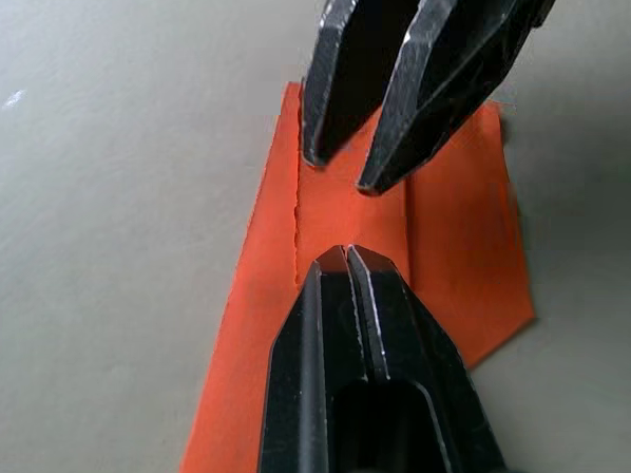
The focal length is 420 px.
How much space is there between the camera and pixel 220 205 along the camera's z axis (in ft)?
0.392

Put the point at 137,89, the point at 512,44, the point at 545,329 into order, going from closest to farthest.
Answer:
the point at 512,44 < the point at 545,329 < the point at 137,89

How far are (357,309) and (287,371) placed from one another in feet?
0.050

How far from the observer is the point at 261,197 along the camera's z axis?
12.0 cm

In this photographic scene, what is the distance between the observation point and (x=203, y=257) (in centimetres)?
11.0

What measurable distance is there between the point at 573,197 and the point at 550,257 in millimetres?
24

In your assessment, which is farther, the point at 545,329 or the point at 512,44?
the point at 545,329

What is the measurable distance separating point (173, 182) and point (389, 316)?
0.085m

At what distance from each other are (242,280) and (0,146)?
98 mm

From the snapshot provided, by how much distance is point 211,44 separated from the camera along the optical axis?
16.4 cm

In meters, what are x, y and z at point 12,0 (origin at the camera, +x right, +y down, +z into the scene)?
(-0.136, -0.106, 0.183)

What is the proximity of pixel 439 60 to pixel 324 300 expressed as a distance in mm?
46

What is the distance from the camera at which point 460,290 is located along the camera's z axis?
4.07 inches

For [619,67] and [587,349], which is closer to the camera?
[587,349]

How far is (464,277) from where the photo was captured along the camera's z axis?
10.5 cm

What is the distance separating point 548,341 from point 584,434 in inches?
0.78

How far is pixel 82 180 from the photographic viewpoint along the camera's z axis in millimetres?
125

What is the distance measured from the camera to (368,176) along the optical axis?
8.4 centimetres

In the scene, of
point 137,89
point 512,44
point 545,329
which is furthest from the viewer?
point 137,89

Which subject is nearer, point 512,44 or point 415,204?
point 512,44

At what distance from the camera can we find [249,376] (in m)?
0.092

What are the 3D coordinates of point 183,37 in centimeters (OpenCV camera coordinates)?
(-5.4, -8.1, 16.7)

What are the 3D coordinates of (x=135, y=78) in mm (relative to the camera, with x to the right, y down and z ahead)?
(-67, -59, 152)
